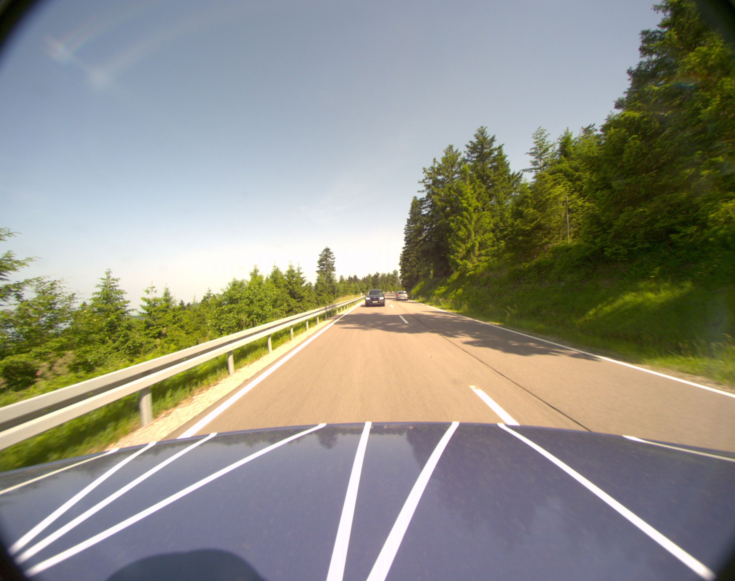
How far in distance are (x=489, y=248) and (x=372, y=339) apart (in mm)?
22470

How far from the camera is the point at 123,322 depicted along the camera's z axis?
21223 millimetres

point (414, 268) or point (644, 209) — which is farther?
point (414, 268)

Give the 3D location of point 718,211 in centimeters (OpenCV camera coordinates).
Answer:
(1026, -239, 757)

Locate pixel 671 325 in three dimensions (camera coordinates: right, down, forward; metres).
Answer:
(8.26, 0.88, 7.04)

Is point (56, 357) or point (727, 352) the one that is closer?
point (727, 352)

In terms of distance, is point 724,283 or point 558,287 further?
point 558,287

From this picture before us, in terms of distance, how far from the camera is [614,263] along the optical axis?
1073cm

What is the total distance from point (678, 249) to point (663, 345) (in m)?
4.39

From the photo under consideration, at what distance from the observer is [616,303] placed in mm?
9214

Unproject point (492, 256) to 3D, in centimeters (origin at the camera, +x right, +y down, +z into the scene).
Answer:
(1333, -392, 2779)

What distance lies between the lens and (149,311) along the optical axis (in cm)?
2940

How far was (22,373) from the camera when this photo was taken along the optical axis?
7913mm

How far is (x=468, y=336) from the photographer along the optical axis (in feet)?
30.7

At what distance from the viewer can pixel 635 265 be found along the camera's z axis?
10017 millimetres

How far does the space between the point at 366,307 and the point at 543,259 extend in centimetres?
1450

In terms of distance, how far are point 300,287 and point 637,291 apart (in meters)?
40.1

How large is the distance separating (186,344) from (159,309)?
14312mm

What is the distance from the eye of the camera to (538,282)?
15.2 meters

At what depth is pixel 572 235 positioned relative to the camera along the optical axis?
2132 cm

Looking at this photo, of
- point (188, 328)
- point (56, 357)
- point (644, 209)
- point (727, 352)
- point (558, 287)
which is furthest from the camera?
point (188, 328)

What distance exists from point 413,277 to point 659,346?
66.0m

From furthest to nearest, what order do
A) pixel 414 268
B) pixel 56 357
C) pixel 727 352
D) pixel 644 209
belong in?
1. pixel 414 268
2. pixel 644 209
3. pixel 56 357
4. pixel 727 352
